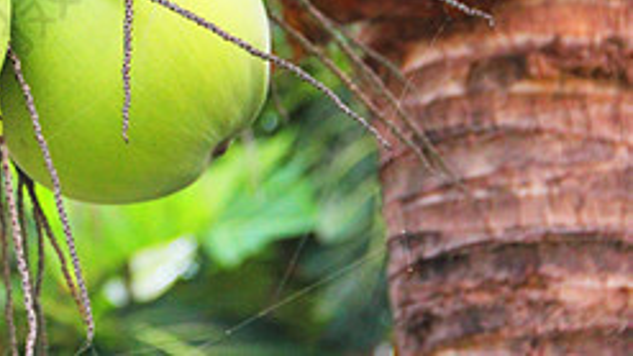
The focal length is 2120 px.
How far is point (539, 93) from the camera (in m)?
1.58
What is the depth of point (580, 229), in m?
1.51
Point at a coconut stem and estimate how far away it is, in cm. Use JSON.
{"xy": [55, 193], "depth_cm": 120.8}
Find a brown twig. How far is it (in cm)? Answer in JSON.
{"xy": [224, 37], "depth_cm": 122.1}
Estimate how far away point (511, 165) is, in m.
1.56
